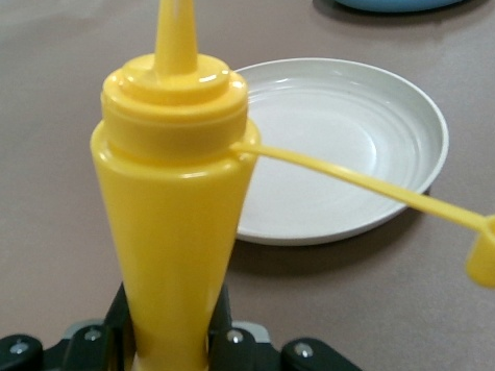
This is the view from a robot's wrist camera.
Q1. Say whether the bottle near x=173, y=180 is less than 9 inches from the pincer tips. (Y/N)
A1. Y

